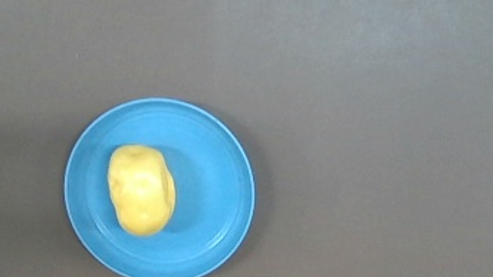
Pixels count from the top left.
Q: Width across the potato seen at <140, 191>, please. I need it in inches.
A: 2.5
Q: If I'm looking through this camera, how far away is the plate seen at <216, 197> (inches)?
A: 23.3
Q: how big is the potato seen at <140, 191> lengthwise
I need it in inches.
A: 3.5
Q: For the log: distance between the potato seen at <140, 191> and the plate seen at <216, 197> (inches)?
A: 3.5
